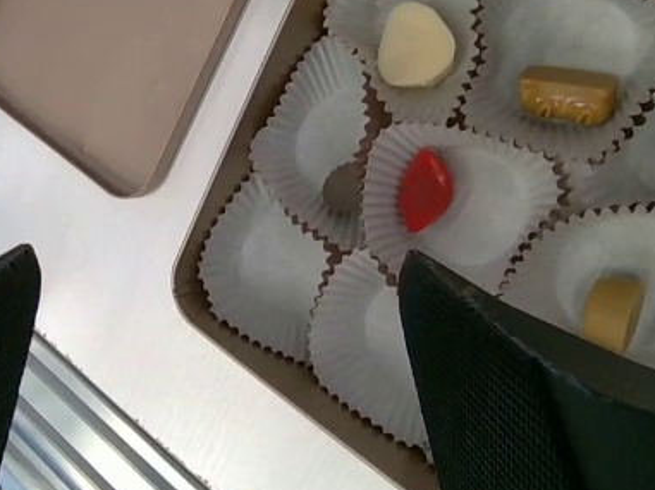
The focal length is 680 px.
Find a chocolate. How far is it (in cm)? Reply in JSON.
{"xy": [573, 95], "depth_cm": 23.7}
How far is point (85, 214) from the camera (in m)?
0.39
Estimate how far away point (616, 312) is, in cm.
23.3
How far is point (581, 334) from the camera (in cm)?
24.2
